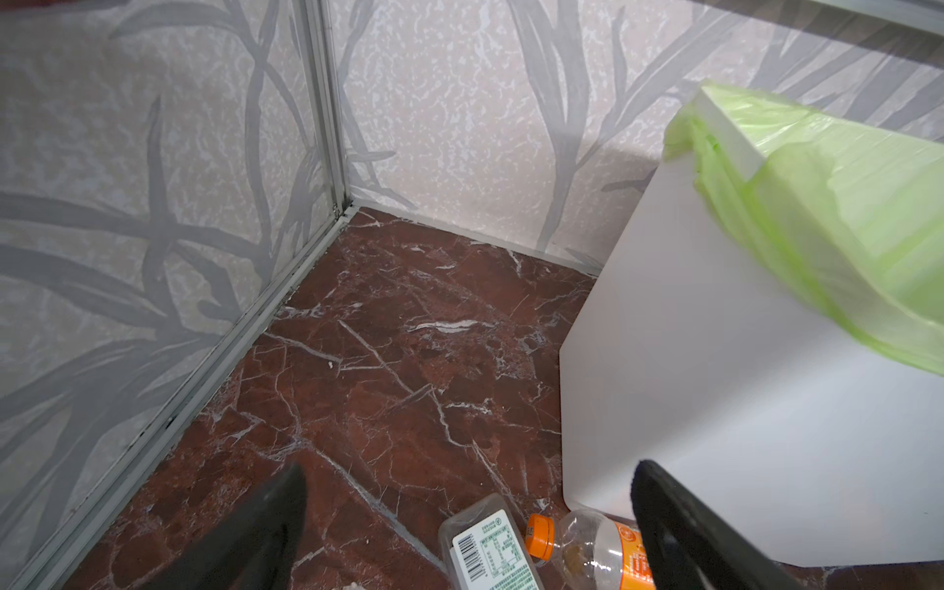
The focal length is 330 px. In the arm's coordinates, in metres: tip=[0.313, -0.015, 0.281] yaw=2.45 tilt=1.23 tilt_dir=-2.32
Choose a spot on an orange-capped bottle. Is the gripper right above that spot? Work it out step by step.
Orange-capped bottle: at (595, 549)
Going straight down, the gripper lands at: (413, 581)
Gap right in the picture ≈ 0.149 m
Gap up in the picture ≈ 0.017 m
Picture right, in the arm's axes = (cos(yaw), sin(yaw)) = (cos(2.45), sin(2.45)) = (-0.770, 0.638)
Picture up, in the arm's axes = (-sin(yaw), cos(yaw)) = (-0.638, -0.770)
Move = gap right × picture right + gap up × picture up = 0.149 × (-0.770, 0.638) + 0.017 × (-0.638, -0.770) = (-0.126, 0.082) m
Target = tip + move = (0.313, -0.015) + (-0.126, 0.082) = (0.187, 0.067) m
Length of the move = √((-0.126)² + 0.082²) = 0.150 m
Lined up (within 0.02 m)? 0.150 ≥ 0.02, so no
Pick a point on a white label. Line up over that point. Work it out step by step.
White label: at (486, 551)
Going straight down, the gripper lands at: (413, 581)
Gap right in the picture ≈ 0.057 m
Gap up in the picture ≈ 0.016 m
Picture right, in the arm's axes = (cos(yaw), sin(yaw)) = (cos(2.45), sin(2.45)) = (-0.770, 0.638)
Picture up, in the arm's axes = (-sin(yaw), cos(yaw)) = (-0.638, -0.770)
Move = gap right × picture right + gap up × picture up = 0.057 × (-0.770, 0.638) + 0.016 × (-0.638, -0.770) = (-0.054, 0.024) m
Target = tip + move = (0.313, -0.015) + (-0.054, 0.024) = (0.259, 0.009) m
Length of the move = √((-0.054)² + 0.024²) = 0.059 m
Lined up already (within 0.02 m)? 0.059 ≥ 0.02, so no
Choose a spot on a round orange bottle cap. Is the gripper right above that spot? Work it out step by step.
Round orange bottle cap: at (539, 537)
Going straight down, the gripper lands at: (413, 581)
Gap right in the picture ≈ 0.104 m
Gap up in the picture ≈ 0.026 m
Picture right, in the arm's axes = (cos(yaw), sin(yaw)) = (cos(2.45), sin(2.45)) = (-0.770, 0.638)
Picture up, in the arm's axes = (-sin(yaw), cos(yaw)) = (-0.638, -0.770)
Move = gap right × picture right + gap up × picture up = 0.104 × (-0.770, 0.638) + 0.026 × (-0.638, -0.770) = (-0.097, 0.046) m
Target = tip + move = (0.313, -0.015) + (-0.097, 0.046) = (0.216, 0.031) m
Length of the move = √((-0.097)² + 0.046²) = 0.107 m
Lined up (within 0.02 m)? 0.107 ≥ 0.02, so no
